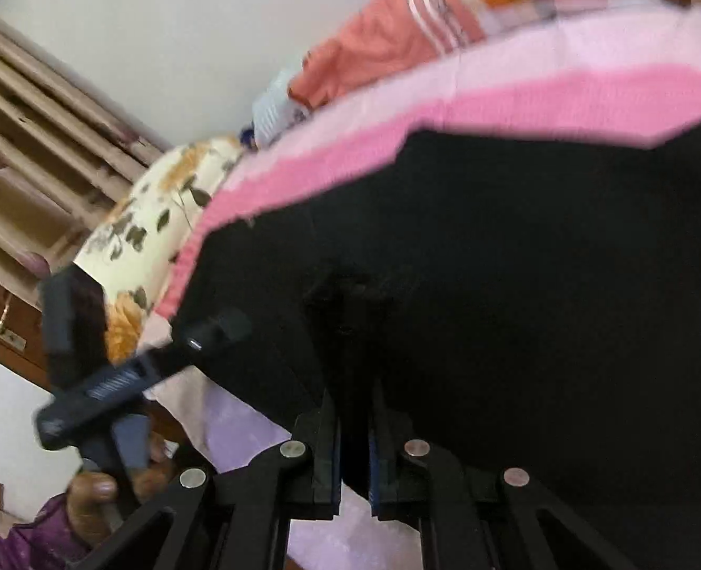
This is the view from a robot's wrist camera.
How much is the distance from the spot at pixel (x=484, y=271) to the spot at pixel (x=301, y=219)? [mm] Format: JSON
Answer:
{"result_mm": 166}
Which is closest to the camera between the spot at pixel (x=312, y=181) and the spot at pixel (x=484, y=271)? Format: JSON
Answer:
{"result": "spot at pixel (x=484, y=271)"}
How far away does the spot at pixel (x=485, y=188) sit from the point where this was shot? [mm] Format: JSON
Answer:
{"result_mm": 167}
